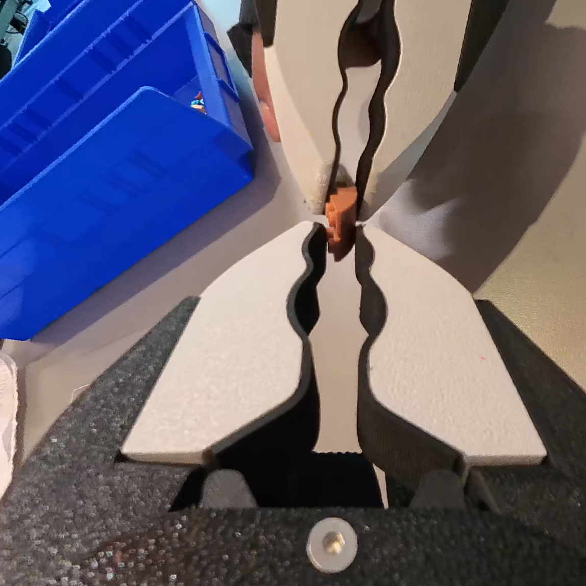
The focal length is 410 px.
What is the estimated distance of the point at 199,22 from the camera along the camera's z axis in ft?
1.140

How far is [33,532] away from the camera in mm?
60

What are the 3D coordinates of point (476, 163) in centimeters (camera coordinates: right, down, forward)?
(10.2, -7.3, 21.1)

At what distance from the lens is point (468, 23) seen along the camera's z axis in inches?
5.02

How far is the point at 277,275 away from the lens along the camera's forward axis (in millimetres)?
102

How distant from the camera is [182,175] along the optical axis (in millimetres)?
287

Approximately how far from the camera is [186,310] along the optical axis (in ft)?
0.308

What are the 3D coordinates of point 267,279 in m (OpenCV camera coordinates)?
(-0.005, -0.004, 0.101)

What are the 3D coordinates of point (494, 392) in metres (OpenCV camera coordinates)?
(0.036, 0.017, 0.070)

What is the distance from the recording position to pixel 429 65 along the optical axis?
0.129 m

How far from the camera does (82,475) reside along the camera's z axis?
0.065 metres

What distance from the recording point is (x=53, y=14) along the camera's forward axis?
0.701 m
